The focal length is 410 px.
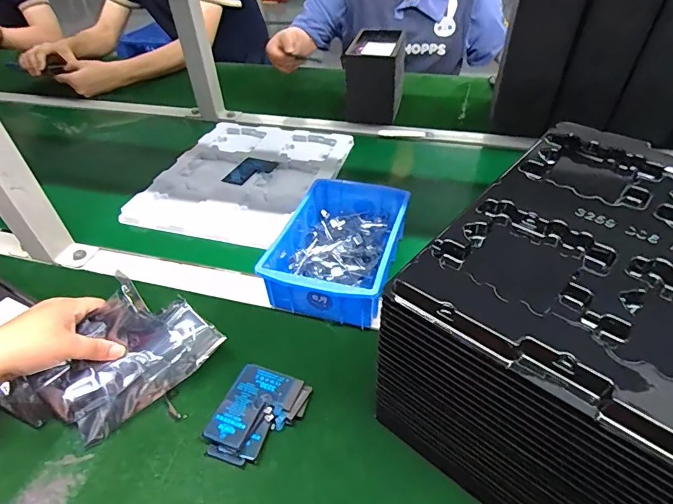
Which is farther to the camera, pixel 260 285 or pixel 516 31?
pixel 516 31

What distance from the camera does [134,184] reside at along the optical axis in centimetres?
71.7

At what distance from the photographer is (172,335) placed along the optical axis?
1.406 ft

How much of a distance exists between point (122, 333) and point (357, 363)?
24.3cm

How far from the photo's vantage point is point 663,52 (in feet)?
2.14

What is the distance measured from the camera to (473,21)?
111.6 centimetres

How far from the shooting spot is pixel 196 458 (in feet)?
1.17

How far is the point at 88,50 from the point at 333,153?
94.2 centimetres

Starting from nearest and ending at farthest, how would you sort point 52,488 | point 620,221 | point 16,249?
point 620,221 → point 52,488 → point 16,249

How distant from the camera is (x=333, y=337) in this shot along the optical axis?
446 mm

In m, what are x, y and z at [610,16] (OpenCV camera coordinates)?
(0.420, -0.362, 0.634)

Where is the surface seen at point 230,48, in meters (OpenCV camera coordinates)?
(-0.357, -0.690, 1.399)

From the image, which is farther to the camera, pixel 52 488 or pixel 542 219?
pixel 52 488

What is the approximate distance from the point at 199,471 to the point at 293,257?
0.807ft

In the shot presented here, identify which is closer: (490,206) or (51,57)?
(490,206)

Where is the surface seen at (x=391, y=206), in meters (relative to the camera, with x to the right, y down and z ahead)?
(0.075, -0.063, 0.563)

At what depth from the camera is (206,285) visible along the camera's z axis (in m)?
0.55

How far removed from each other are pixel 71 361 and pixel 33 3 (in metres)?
1.66

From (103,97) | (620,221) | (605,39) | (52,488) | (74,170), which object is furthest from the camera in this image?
(103,97)

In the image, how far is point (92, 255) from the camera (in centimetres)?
56.6

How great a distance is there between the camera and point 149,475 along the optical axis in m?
0.35

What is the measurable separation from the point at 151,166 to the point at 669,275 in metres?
0.72

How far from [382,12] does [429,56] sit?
0.18m
